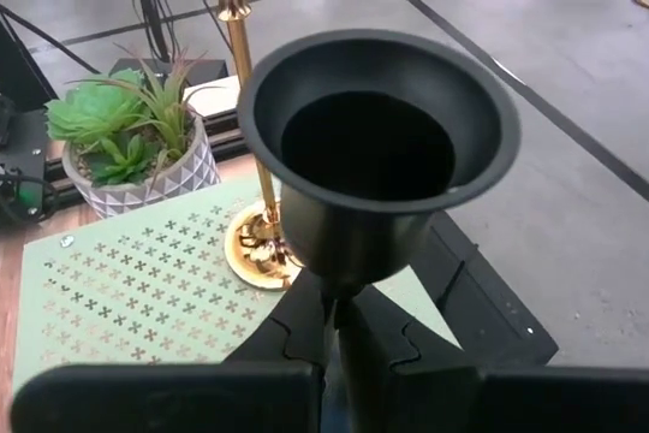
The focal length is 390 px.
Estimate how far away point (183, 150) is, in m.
0.347
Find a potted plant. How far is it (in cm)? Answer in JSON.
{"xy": [138, 160], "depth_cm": 33.3}
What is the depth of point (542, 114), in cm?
166.4
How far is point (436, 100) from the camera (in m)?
0.075
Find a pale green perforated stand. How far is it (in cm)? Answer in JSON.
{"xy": [136, 296], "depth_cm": 23.1}
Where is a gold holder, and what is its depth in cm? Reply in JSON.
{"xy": [263, 264], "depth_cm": 22.7}
